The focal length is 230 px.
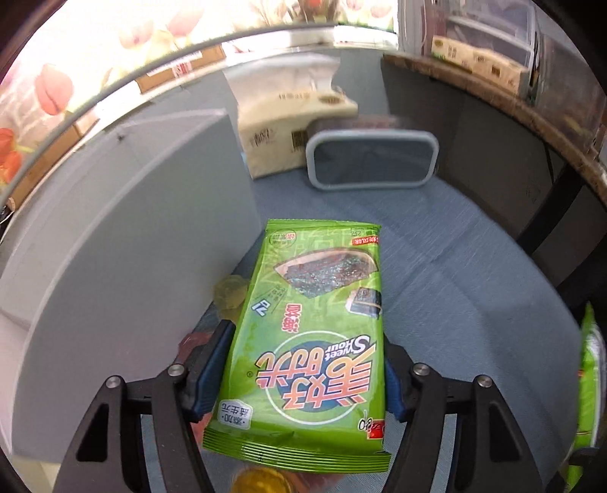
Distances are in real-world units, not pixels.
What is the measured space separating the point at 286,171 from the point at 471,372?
0.280 meters

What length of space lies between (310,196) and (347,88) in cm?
38.4

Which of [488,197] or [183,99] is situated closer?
[183,99]

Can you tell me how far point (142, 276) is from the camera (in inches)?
4.39

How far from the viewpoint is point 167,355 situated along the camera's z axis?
0.148 meters

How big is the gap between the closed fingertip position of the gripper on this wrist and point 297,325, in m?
0.031

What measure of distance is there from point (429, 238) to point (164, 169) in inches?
8.54

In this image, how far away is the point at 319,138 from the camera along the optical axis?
0.191m

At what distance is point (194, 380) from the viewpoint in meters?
0.070

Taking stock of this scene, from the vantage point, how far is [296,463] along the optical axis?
0.205ft

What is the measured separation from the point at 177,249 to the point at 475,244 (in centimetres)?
26.0

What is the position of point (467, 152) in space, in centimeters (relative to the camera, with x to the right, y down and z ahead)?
(84.5, -55.4, 85.8)

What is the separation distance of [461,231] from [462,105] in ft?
3.279

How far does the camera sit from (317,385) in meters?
0.081

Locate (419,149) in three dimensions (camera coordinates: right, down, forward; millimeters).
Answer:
(119, -113, 193)

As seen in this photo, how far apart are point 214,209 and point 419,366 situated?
0.492ft

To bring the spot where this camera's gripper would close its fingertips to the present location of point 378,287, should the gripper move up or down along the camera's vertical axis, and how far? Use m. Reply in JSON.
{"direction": "up", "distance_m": 0.023}

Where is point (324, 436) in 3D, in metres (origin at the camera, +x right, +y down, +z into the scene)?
(0.009, 0.064, 0.068)

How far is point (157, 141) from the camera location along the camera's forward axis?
18.0 centimetres

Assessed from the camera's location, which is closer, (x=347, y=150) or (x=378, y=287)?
(x=378, y=287)

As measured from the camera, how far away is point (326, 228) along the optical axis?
0.142m

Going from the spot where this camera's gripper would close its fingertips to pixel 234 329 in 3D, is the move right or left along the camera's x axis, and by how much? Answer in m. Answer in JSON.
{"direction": "left", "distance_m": 0.032}

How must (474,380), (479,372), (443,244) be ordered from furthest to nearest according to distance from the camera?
(443,244)
(479,372)
(474,380)

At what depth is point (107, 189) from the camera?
8.13 inches

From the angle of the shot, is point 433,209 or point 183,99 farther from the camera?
point 183,99

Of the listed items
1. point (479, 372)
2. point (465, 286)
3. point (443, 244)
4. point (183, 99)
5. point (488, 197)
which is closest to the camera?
point (479, 372)

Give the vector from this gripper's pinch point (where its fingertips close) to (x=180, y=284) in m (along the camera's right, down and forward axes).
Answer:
(-0.081, -0.019, 0.012)
